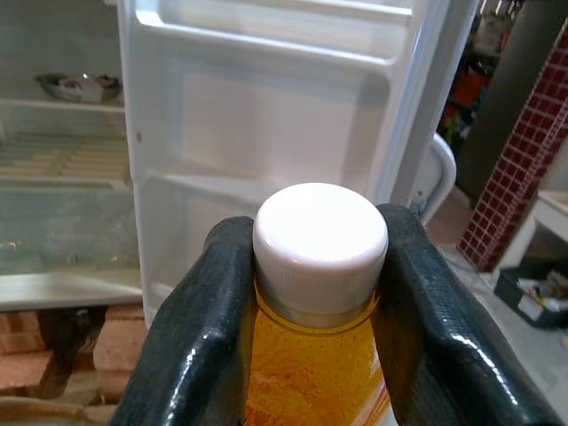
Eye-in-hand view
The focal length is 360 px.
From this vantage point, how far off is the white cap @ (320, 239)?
7.1 centimeters.
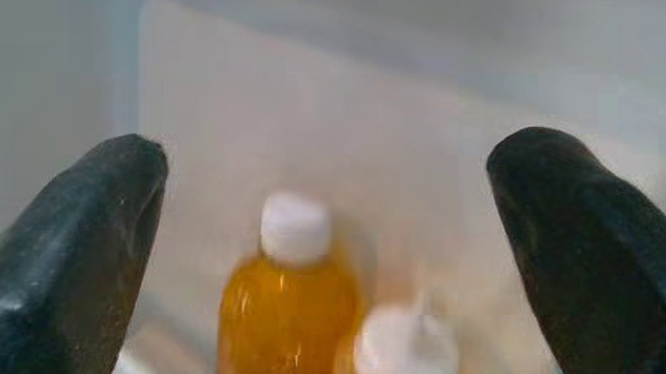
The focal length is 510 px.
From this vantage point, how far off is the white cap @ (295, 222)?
20.4 centimeters.
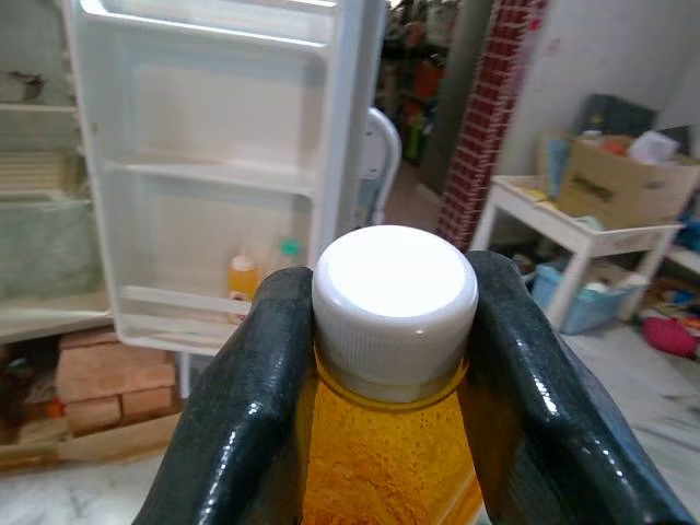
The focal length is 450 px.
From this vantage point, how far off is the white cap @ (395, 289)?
7.1 centimeters.
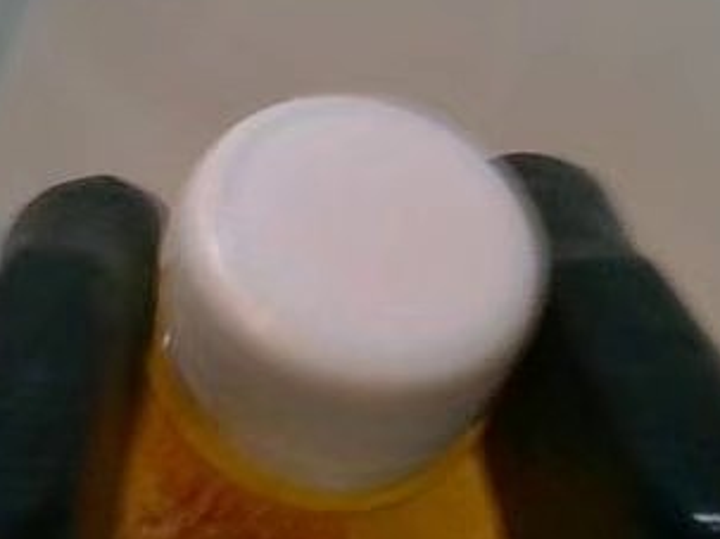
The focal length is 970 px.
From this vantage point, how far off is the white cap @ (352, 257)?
7.0 centimeters.
